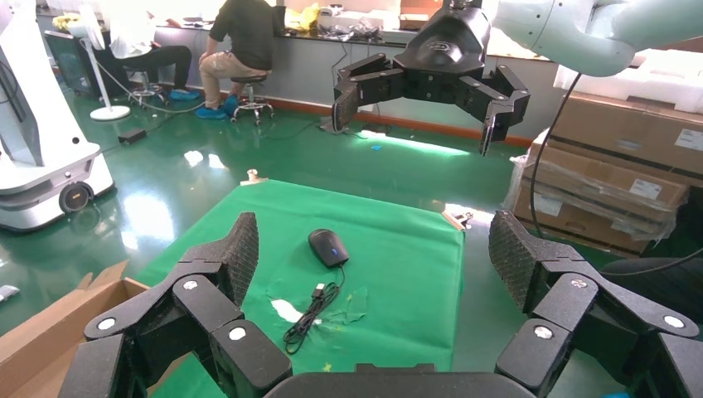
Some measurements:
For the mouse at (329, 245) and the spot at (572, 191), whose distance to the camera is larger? the spot at (572, 191)
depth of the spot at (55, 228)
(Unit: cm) 173.2 cm
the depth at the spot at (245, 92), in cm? 323.7 cm
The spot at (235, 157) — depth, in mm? 2456 mm
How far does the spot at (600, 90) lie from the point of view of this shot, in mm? 1546 mm
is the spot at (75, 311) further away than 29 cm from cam yes
